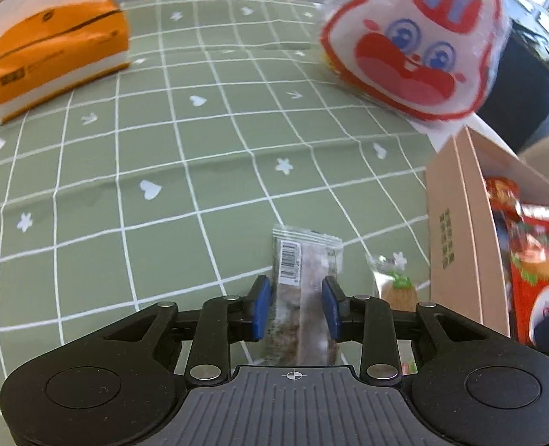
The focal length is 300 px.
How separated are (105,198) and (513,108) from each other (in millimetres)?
2078

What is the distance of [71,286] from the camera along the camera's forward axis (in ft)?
0.467

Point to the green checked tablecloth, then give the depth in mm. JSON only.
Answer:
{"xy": [172, 149], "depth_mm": 212}

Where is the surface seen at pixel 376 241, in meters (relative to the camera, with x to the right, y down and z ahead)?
(0.072, 0.013, 0.203)

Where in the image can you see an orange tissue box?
(56,53)

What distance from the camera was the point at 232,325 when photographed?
96mm

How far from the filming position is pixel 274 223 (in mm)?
195

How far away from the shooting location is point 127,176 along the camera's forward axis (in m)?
0.190

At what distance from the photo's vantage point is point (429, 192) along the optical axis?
0.779ft

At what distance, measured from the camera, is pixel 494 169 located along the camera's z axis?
226 millimetres

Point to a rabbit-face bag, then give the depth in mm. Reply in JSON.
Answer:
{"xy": [413, 37], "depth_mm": 233}

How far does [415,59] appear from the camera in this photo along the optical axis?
0.822 feet

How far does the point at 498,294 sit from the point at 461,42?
258mm

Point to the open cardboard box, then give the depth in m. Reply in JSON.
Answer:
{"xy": [453, 229], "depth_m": 0.187}

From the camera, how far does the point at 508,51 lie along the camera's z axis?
3.952ft

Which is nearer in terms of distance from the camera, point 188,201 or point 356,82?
point 188,201

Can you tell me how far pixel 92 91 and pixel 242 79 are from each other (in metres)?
0.153

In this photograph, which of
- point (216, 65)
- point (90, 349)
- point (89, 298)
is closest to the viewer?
point (90, 349)

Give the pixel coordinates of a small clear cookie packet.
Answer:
[397,289]

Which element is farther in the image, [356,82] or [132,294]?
[356,82]

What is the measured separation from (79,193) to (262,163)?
0.136 m

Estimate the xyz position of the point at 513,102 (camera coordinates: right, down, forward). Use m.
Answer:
(1.478, -0.745, 1.306)

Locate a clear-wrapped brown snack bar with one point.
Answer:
(306, 269)
